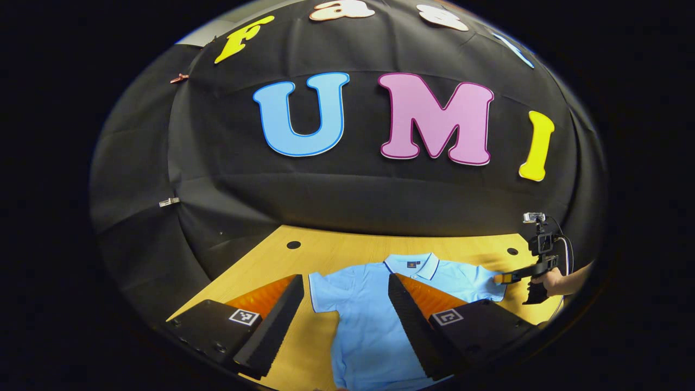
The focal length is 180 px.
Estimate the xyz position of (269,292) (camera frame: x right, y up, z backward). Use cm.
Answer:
(-5.9, -8.1, -10.6)

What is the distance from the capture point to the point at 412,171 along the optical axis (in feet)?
1.539

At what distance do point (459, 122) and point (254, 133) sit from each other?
2.114ft

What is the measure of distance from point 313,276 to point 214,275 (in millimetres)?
606

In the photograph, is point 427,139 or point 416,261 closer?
point 427,139

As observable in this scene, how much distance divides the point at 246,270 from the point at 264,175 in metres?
0.378

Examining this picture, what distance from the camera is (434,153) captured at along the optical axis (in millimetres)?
422

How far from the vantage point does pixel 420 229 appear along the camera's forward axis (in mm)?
572

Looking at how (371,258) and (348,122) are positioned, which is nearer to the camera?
(348,122)

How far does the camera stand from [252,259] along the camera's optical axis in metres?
0.492

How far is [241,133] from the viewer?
19.90 inches

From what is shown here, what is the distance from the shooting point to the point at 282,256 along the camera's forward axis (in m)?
0.524

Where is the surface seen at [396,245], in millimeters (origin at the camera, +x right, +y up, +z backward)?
(172, -181, -564)

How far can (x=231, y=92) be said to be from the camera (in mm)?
430

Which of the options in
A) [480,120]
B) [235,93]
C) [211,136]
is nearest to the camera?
[480,120]

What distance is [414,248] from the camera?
0.534m

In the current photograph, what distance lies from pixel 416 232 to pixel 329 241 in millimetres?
317

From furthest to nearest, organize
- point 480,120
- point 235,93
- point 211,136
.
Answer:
point 211,136 → point 235,93 → point 480,120

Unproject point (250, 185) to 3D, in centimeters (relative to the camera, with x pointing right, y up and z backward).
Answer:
(-37.4, 6.1, -60.5)

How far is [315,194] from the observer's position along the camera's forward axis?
0.583 meters

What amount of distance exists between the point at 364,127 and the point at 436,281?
51.6 centimetres

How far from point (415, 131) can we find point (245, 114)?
1.843ft

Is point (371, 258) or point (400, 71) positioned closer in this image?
point (400, 71)
